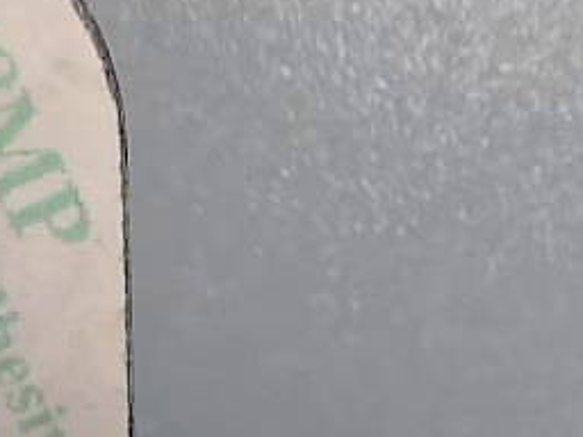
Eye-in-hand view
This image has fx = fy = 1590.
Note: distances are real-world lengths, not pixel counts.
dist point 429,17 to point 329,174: 0.8 in.
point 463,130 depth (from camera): 6.9 in.
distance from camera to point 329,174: 6.9 in.
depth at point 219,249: 6.9 in.
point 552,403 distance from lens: 7.3 in.
